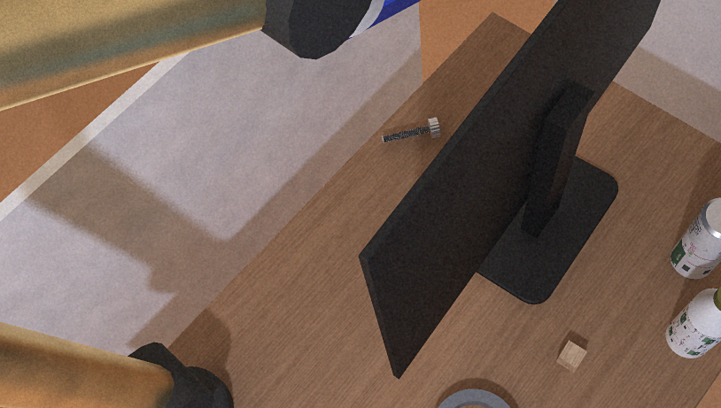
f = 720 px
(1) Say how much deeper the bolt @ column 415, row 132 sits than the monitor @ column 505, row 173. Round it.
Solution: Approx. 0.33 meters.
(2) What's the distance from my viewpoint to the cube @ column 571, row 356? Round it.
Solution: Approx. 0.87 meters.
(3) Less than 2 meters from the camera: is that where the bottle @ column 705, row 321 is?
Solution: Yes.
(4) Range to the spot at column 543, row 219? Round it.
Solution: Approx. 0.91 meters.
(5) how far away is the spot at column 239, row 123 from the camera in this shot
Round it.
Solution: Approx. 1.08 meters.
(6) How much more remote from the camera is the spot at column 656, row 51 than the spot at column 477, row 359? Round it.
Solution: Approx. 0.38 meters.
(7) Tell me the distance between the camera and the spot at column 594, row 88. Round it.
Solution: Approx. 0.88 meters.
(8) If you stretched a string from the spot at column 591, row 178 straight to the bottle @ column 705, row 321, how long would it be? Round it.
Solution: Approx. 0.27 meters.
